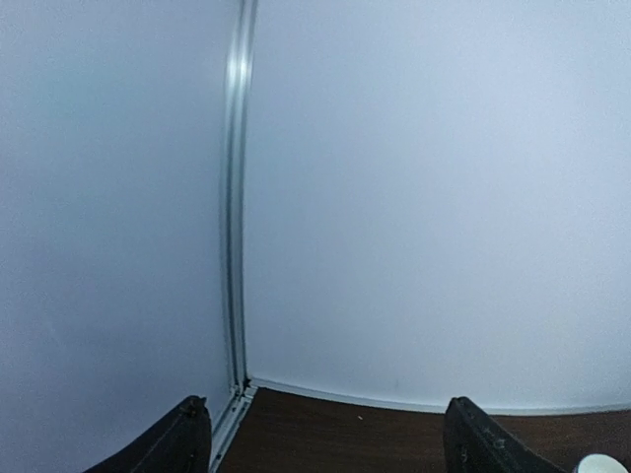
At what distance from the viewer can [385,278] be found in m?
0.538

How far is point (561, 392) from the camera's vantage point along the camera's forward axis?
0.536 metres

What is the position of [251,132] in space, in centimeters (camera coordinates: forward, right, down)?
(51.1, -11.8, -18.6)

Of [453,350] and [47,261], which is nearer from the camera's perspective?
[47,261]

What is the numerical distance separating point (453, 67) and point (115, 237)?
0.504 metres

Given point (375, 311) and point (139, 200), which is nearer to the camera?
point (139, 200)

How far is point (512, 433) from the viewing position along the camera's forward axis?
0.485 meters

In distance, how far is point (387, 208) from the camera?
20.00 inches

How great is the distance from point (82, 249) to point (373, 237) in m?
0.407

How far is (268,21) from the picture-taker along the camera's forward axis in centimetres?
45.2

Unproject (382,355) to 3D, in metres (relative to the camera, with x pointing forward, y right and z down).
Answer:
(0.577, 0.105, 0.198)

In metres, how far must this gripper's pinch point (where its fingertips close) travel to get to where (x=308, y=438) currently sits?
0.476

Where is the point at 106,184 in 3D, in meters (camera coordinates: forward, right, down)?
(0.260, -0.202, -0.058)

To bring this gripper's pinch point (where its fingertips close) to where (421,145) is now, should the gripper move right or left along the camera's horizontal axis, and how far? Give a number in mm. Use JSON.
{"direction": "right", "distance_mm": 146}

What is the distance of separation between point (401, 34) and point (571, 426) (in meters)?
0.789

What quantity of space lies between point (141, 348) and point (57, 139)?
24.9cm

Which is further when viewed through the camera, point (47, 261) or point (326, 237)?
point (326, 237)

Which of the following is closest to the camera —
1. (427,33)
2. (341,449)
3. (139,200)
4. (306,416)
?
(139,200)

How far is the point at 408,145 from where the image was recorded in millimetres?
477

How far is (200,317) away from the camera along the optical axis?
488mm

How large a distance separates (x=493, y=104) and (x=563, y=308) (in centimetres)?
38.3

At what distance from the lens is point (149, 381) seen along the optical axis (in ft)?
1.152

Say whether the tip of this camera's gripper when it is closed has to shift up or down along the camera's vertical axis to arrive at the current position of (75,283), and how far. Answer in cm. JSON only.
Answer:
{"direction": "up", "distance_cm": 2.1}

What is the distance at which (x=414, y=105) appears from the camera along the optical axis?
18.08 inches

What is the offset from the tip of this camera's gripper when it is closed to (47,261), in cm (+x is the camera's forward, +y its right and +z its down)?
(10.6, -21.9, -4.1)

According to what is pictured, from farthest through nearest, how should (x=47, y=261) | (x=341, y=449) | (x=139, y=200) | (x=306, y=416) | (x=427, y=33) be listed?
(x=306, y=416) > (x=341, y=449) > (x=427, y=33) > (x=139, y=200) > (x=47, y=261)

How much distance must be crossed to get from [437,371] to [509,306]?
0.180 m
